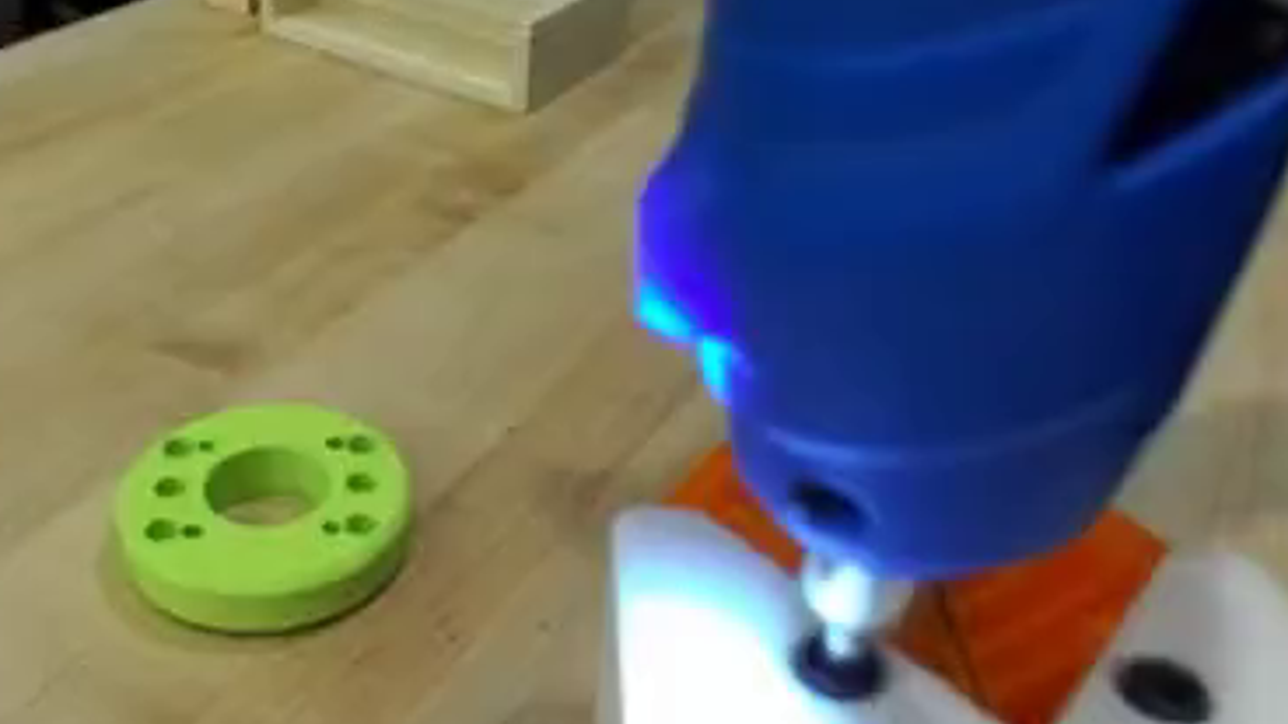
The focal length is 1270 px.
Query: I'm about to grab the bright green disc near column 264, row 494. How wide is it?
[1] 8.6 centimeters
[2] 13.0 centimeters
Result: [1]
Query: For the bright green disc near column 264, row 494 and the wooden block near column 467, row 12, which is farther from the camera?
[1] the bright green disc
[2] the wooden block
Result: [2]
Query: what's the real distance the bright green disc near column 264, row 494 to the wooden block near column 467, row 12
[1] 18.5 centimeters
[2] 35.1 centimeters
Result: [2]
